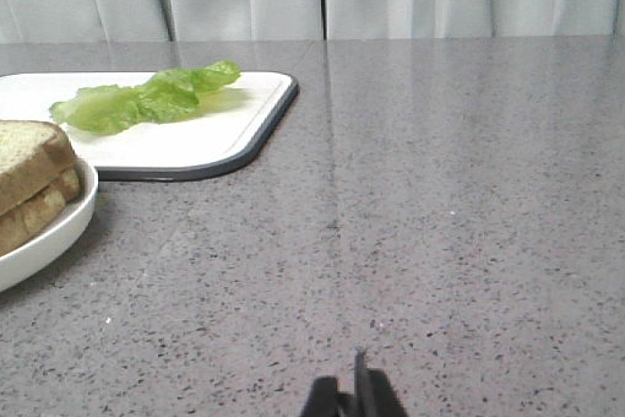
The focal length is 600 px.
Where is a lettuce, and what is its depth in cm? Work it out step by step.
Position in the image: (103, 109)
Endpoints: (54, 119), (232, 82)
Apparent size = √((232 - 54)² + (119 - 82)²) = 182 px
Physical size ≈ 13.8 cm
Distance from the camera = focal length · physical size / apparent size = 600 · 13.8 / 182 = 45.5 cm
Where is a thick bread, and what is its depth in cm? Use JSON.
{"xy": [5, 160], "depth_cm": 30.8}
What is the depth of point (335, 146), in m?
0.425
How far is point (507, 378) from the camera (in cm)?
21.7
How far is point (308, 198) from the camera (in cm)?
35.4
